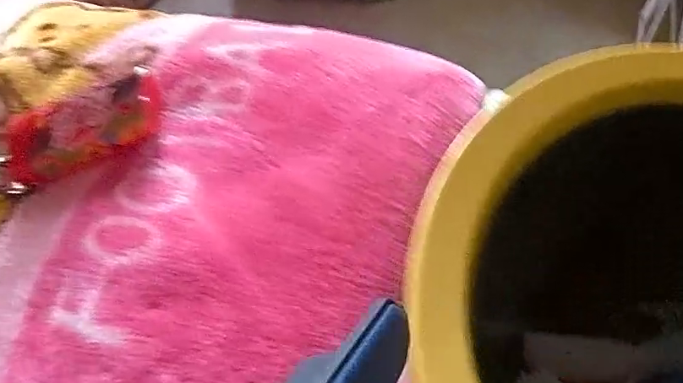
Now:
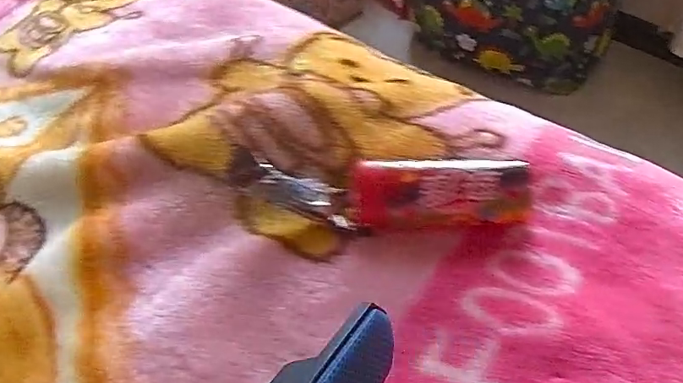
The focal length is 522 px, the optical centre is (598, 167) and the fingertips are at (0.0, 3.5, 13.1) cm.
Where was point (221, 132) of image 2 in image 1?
out of view
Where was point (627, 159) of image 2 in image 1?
[299, 35]
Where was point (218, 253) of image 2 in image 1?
out of view
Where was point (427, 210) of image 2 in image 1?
[59, 151]
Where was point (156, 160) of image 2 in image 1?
out of view
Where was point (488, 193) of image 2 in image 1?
[102, 114]
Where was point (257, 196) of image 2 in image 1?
out of view
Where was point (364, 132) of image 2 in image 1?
[37, 89]
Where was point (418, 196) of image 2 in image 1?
[50, 138]
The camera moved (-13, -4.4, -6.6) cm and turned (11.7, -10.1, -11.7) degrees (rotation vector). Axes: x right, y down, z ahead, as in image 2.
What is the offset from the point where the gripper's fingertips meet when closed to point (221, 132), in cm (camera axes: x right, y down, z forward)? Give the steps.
Same point in image 1: out of view, so can't triangulate
Depth ≈ 23.1 cm
Right of the camera ≈ -20.6 cm
Down from the camera ≈ -2.0 cm
From the fingertips = (right, down, depth) - fingertips = (-20.6, -2.0, 23.1) - (0.0, 3.5, 13.1) = (-20.6, -5.5, 10.0) cm
Would closing now pinch that exact spot? no
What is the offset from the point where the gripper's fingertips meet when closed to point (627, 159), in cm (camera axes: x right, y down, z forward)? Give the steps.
Same point in image 1: (299, 35)
Lens distortion: too large to triangulate
Depth ≈ 34.5 cm
Right of the camera = (x - centre x) × depth / focal length = (627 - 598) × 34.5 / 522 = 1.9 cm
Down from the camera = (y - centre y) × depth / focal length = (159 - 167) × 34.5 / 522 = -0.5 cm
From the fingertips = (right, down, depth) - fingertips = (1.9, -0.5, 34.5) - (0.0, 3.5, 13.1) = (1.9, -4.0, 21.4) cm
Would closing now pinch that exact spot? no
